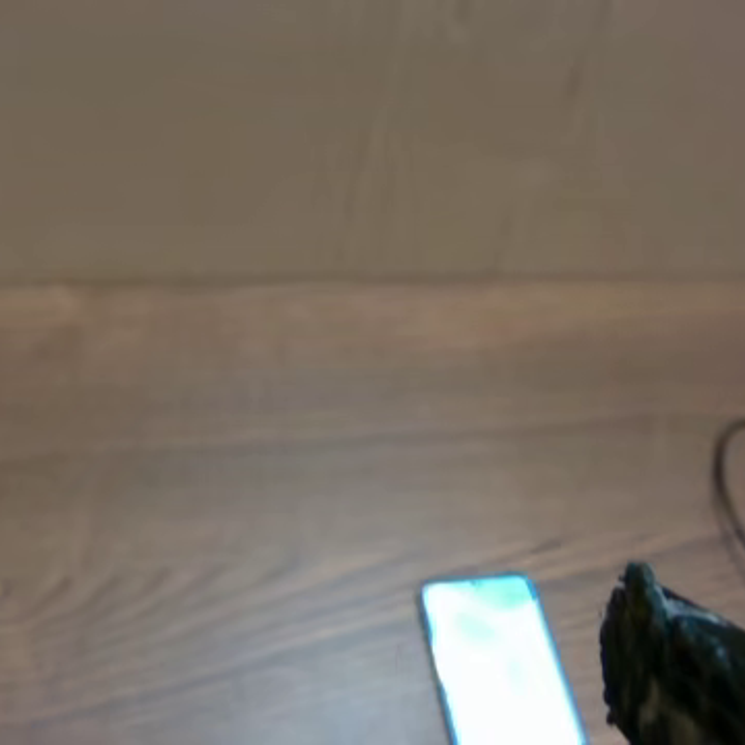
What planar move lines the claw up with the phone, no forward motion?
It needs 0.124m to the right and 0.271m down.
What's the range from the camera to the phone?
Its depth is about 0.396m.
